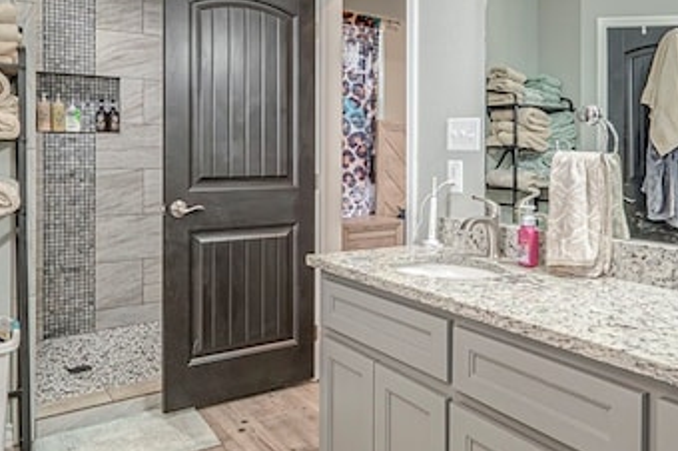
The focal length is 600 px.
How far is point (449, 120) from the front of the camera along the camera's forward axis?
2.30 m

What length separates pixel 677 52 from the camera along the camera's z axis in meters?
1.55

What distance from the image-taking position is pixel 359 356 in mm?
1818

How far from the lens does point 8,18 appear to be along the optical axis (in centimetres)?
223

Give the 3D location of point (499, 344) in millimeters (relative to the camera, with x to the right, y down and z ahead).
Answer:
(356, 258, 1324)

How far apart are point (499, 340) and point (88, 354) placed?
3.24 m

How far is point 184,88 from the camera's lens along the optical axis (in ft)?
9.12

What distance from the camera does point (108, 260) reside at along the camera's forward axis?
428 cm

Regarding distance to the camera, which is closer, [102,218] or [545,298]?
[545,298]

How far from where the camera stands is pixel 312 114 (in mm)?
3143

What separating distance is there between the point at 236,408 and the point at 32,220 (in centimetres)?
128

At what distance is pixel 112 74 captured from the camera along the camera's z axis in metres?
4.18

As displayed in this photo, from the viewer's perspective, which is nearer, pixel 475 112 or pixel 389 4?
pixel 475 112

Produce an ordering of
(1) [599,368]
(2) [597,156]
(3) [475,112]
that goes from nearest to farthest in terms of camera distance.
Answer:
(1) [599,368] → (2) [597,156] → (3) [475,112]

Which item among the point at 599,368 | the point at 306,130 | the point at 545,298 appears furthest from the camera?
the point at 306,130

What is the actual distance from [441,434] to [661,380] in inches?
25.1

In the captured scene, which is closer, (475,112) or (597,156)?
(597,156)

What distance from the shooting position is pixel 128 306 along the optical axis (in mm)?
4372

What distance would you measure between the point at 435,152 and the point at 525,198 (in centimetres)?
51

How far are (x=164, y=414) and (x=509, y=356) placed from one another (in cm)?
211

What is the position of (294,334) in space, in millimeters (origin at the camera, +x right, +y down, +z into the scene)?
(-229, 564, 3223)

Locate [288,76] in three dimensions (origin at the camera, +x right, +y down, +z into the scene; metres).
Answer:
(-0.26, -0.77, 3.05)

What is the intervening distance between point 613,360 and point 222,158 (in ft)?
7.23
